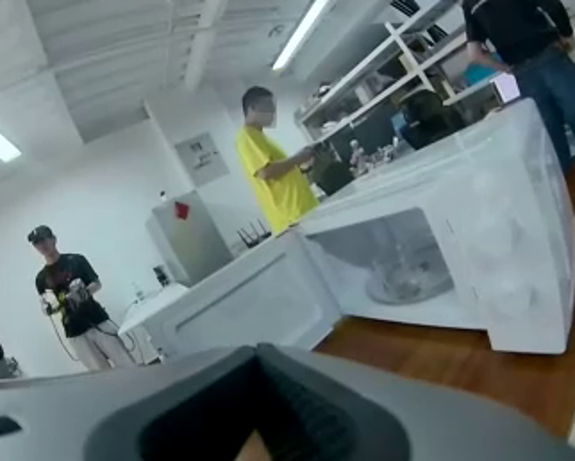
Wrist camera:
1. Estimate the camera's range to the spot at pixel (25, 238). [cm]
212.8cm.
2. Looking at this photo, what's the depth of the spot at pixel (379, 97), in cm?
282.0cm.
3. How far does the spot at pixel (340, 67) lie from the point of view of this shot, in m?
4.212m.
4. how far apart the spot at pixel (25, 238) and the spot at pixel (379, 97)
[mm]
4246mm.
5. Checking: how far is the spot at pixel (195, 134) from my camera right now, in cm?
299.2cm.
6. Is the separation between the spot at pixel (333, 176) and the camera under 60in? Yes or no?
No.
